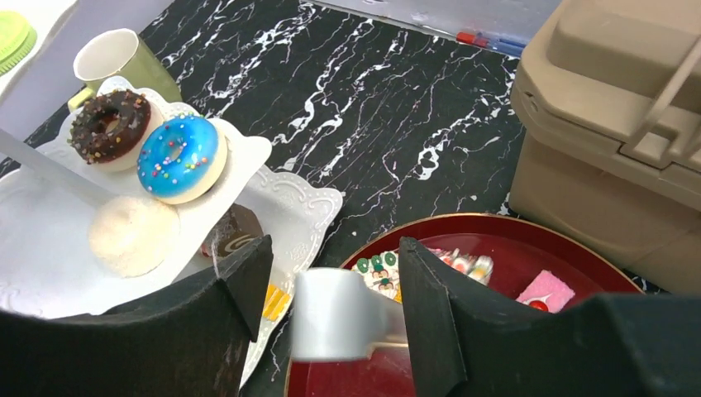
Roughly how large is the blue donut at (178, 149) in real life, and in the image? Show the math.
Real span ≈ 6.3 cm
Edges: (151, 192), (201, 117)
Span in pixels = √((201 - 151)² + (192 - 117)²) = 90 px
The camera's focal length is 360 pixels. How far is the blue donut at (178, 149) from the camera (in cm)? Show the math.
Depth = focal length · real span / span in pixels = 360 · 6.3 / 90 = 25.2 cm
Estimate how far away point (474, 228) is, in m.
0.332
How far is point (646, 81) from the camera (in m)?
0.159
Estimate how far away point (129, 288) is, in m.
0.242
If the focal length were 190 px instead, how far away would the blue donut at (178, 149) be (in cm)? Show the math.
Depth = focal length · real span / span in pixels = 190 · 6.3 / 90 = 13.3 cm
